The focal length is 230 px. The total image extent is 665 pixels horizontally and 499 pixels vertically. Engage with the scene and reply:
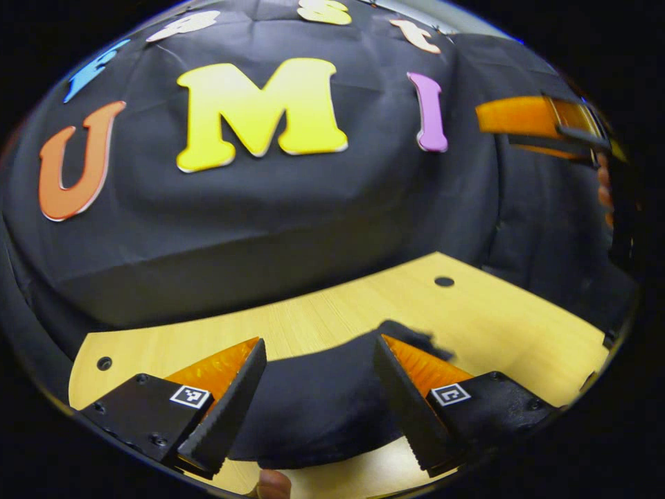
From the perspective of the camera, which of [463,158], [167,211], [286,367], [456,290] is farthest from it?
[463,158]

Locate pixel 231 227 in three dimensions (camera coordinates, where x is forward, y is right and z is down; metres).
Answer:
(0.364, -0.181, -0.045)

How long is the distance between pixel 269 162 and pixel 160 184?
0.208 metres

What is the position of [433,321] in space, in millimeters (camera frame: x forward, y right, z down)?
(343, 181, 144)

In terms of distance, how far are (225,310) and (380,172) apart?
47.6 centimetres

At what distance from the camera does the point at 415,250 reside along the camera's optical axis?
598 millimetres

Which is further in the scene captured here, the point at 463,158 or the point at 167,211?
the point at 463,158

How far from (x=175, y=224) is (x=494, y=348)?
0.591 meters

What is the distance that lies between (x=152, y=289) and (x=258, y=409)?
1.085ft

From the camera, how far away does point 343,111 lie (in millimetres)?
378

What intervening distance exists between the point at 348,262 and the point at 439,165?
0.406 metres

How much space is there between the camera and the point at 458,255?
2.097 feet

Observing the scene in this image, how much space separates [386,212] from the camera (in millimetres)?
499

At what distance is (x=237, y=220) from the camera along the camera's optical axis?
0.366 m

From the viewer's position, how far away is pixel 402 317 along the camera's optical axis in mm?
367

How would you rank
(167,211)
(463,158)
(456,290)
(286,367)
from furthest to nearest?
(463,158) → (456,290) → (167,211) → (286,367)

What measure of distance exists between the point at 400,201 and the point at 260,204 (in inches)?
12.83

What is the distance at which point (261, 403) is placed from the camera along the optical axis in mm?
197

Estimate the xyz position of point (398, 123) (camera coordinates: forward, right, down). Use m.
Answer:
(0.436, 0.162, -0.343)

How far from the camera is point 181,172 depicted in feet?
0.986

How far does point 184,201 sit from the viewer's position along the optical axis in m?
0.317

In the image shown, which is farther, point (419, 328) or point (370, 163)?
point (370, 163)

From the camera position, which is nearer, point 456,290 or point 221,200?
point 221,200
